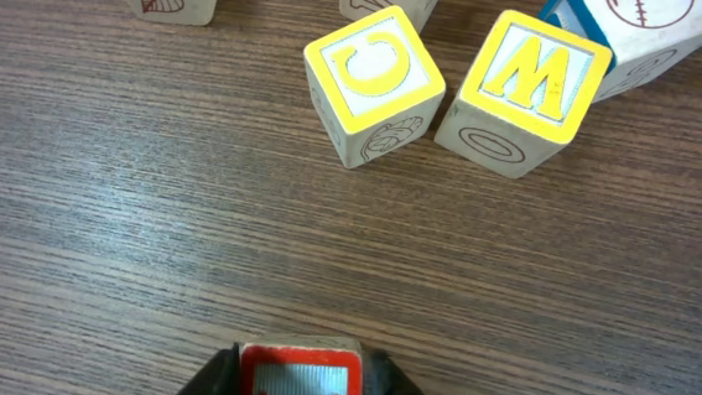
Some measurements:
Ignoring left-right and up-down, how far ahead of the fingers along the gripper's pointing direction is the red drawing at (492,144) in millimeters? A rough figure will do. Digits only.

41

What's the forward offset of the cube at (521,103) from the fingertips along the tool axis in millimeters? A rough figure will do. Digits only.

33

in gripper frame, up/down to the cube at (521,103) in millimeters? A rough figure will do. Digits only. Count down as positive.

-56

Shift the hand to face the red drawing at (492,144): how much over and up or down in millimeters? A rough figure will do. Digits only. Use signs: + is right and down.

[+54, -44]

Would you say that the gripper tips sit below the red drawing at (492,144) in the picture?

yes

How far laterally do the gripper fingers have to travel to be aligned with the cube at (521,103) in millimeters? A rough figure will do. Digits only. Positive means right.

+55

